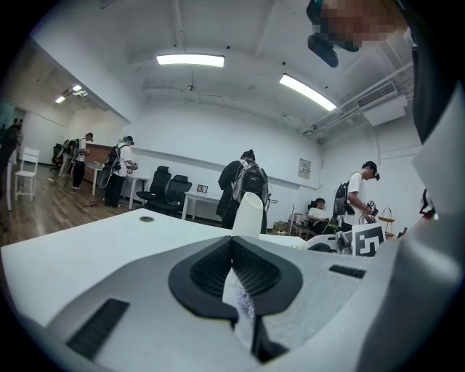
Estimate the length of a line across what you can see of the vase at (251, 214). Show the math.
True size ≈ 6.3 cm
Opposite edges: (237, 213), (262, 216)
Size in the image = √((262 − 237)² + (216 − 213)²) = 25 px
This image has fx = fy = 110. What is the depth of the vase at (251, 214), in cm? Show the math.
Distance = focal length × true size / size in the image = 110 × 6.3 / 25 = 27.7 cm
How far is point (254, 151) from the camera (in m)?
2.687
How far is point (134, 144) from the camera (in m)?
2.305
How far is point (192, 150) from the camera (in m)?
2.539
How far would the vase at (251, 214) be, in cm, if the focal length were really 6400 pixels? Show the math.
Distance = focal length × true size / size in the image = 6400 × 6.3 / 25 = 1612.8 cm
